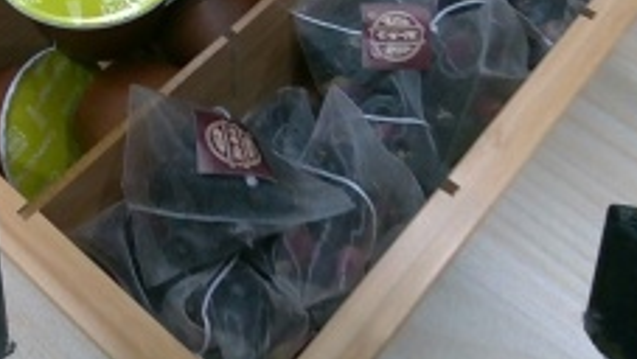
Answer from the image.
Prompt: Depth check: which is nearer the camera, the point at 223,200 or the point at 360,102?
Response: I'd say the point at 223,200.

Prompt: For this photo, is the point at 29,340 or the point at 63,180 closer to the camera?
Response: The point at 63,180 is in front.

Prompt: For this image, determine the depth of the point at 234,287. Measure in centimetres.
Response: The camera is 15.9 cm from the point at 234,287.

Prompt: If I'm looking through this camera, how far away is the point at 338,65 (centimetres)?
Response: About 18.6 cm from the camera.

